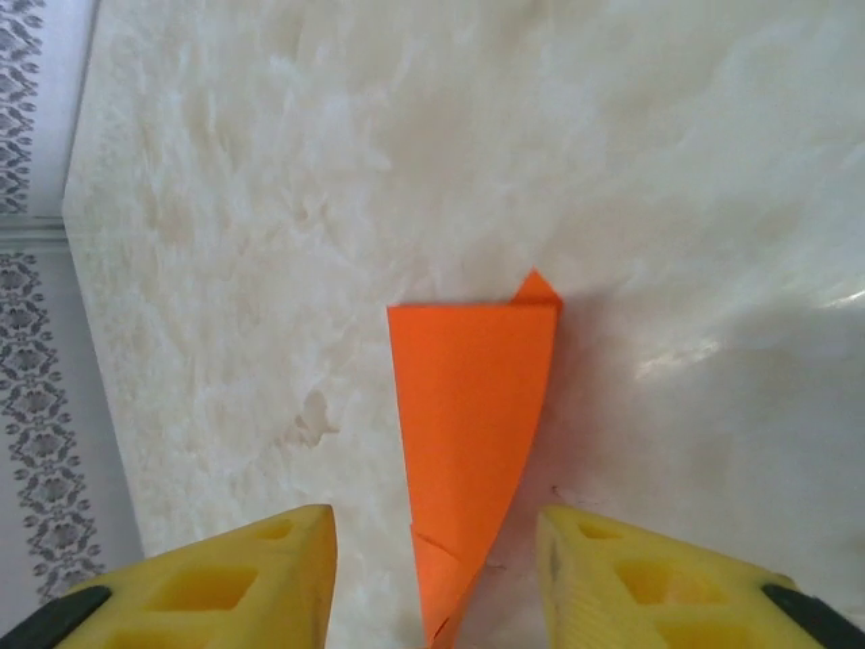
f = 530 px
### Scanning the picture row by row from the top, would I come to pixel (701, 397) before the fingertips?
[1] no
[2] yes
2

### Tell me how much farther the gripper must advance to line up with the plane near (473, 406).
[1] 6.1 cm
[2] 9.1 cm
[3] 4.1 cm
2

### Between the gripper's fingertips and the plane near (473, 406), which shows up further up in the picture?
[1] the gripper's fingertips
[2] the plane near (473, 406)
2

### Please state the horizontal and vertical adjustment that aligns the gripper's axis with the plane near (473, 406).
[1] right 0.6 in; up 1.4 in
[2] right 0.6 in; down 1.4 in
2

